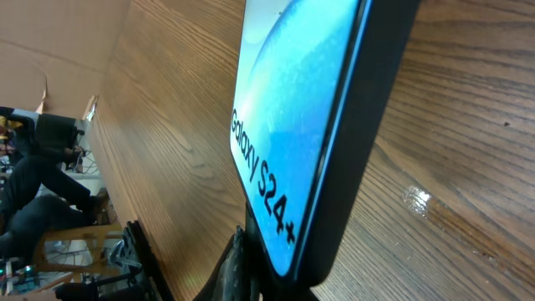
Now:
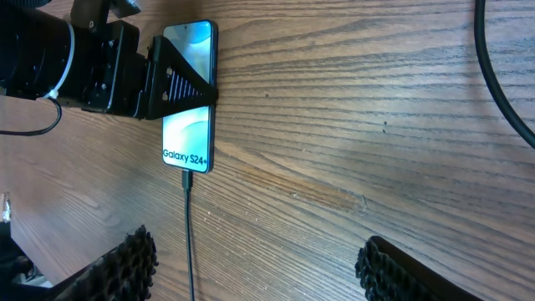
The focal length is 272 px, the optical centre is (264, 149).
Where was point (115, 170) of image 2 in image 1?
[229, 124]
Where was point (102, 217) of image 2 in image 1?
[191, 163]
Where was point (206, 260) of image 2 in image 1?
hidden
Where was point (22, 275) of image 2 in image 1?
[64, 164]
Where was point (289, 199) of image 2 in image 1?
[478, 260]
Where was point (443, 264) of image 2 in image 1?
out of view
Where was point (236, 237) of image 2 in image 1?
[367, 263]
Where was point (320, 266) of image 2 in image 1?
out of view
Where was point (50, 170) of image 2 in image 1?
[150, 93]
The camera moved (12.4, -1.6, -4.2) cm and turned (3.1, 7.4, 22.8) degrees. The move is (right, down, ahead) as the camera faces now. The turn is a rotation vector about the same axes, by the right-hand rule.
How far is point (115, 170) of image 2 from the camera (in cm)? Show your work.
Match in image 1: (229, 124)
Lens distortion: small
Without the rotation = (229, 124) rotated by (-3.1, -7.4, -22.8) degrees = (189, 161)
Parallax in x = 189 - 115 = 74 px
Pixels from centre = 189 - 264 = -75 px
Depth = (focal length * move right - pixels from centre * move ahead) / parallax = (272 * 12.4 - (-75) * (-4.2)) / 74 = (3372.8 - 315) / 74 = 3057.8 / 74 = 41.3 cm
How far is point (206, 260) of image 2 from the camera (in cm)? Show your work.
Match in image 1: hidden, so can't triangulate
Estimated depth: about 31.5 cm
